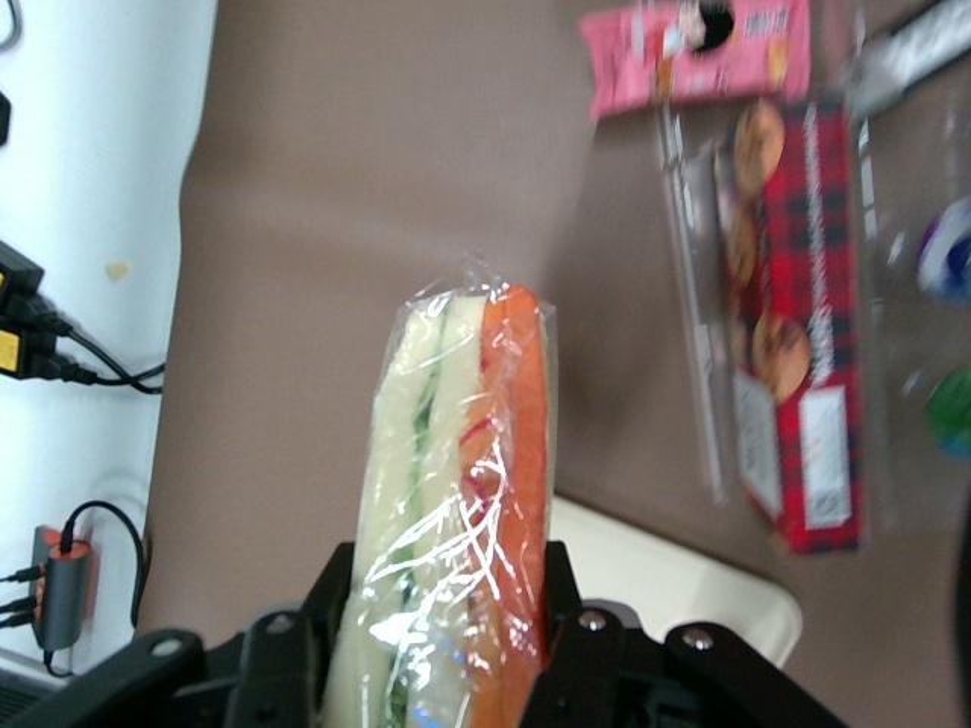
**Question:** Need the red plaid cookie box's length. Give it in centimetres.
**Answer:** Approx. 23.1 cm

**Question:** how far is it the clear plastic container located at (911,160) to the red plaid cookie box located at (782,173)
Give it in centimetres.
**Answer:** Approx. 15.0 cm

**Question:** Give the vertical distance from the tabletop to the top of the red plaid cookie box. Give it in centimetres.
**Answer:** Approx. 11.3 cm

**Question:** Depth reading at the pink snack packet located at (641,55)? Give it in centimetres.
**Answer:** Approx. 32.4 cm

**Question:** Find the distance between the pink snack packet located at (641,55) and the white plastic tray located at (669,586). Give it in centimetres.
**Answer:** Approx. 36.7 cm

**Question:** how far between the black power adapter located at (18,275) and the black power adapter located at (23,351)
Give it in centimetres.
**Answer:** Approx. 6.2 cm

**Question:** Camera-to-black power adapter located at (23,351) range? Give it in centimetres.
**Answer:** Approx. 47.9 cm

